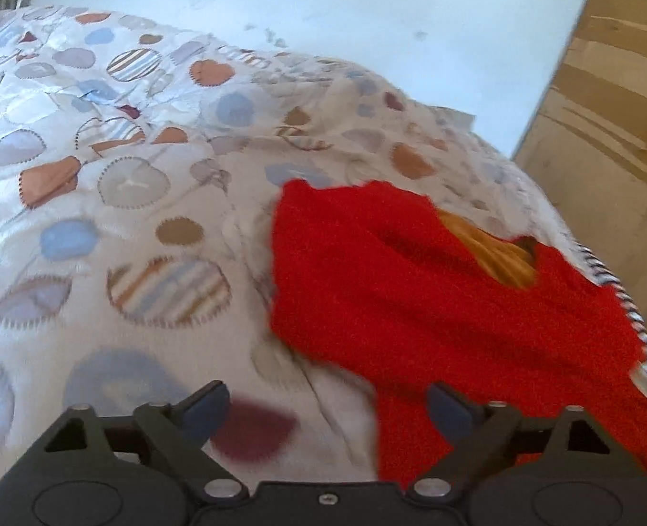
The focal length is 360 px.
Question: hey which is further back, the surface at 336,394 or the surface at 284,90
Answer: surface at 284,90

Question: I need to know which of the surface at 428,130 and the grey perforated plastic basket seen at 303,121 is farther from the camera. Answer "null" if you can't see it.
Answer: null

Question: Find a quilted bed and give the pixel. Answer "null" if you can't see it.
Answer: 143,219

